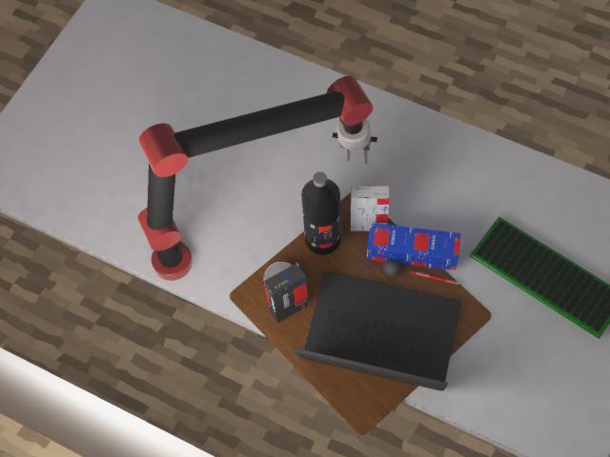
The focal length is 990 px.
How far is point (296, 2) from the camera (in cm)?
365.1
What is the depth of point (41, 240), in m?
3.255
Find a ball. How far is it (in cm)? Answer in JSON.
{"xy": [392, 268], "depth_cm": 236.4}
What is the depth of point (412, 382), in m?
2.206
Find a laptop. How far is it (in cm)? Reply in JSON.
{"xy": [382, 330], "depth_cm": 232.4}
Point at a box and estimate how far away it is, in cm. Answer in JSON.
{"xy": [368, 206], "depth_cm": 233.5}
